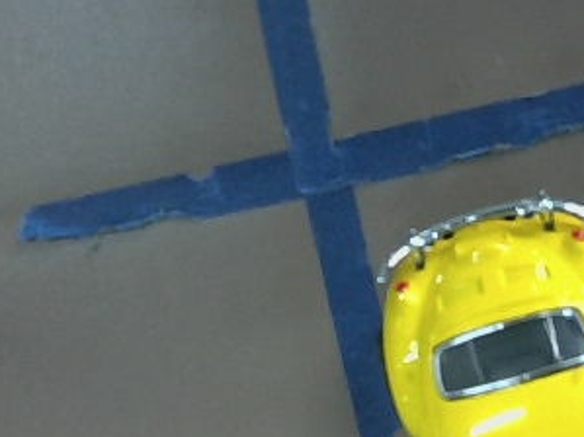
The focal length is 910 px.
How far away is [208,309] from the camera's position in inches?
7.52

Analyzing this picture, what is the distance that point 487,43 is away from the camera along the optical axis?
0.577 feet

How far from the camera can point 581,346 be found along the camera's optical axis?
0.145 metres

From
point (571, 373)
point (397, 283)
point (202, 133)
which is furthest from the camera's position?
point (202, 133)

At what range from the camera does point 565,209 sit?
173 mm

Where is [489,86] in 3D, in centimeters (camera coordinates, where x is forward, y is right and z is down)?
(17.6, 3.8, -2.6)

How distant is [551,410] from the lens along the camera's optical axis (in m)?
0.143

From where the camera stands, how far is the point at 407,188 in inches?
7.12

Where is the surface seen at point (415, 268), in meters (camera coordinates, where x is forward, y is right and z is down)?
(0.168, 0.023, 0.009)

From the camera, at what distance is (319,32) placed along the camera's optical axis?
0.602 feet

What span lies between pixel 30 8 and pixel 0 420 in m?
0.087

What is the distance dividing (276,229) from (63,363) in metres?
0.054

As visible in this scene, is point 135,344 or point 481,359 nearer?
point 481,359

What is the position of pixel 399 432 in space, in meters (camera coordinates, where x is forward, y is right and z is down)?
(0.183, 0.022, 0.044)

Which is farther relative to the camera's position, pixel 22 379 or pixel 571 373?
pixel 22 379

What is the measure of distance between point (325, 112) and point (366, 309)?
1.59 inches

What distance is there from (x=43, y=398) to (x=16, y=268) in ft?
0.093

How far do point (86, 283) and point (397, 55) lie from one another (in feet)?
0.262

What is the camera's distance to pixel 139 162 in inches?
7.59

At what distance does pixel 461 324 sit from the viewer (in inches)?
6.05

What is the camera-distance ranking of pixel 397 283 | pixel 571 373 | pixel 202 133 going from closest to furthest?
pixel 571 373
pixel 397 283
pixel 202 133

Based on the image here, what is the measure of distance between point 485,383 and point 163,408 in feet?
0.250

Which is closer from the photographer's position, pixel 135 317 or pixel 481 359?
pixel 481 359
